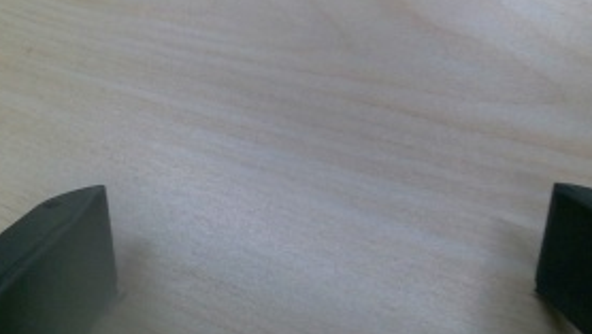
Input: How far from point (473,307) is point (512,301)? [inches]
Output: 0.3 in.
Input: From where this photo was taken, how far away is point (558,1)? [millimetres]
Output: 138 mm.
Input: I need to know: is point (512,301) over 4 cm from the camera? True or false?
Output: True.
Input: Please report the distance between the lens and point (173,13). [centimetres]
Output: 13.1 cm.
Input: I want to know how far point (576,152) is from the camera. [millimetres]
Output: 116 mm.
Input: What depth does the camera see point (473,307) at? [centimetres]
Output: 10.0 cm.
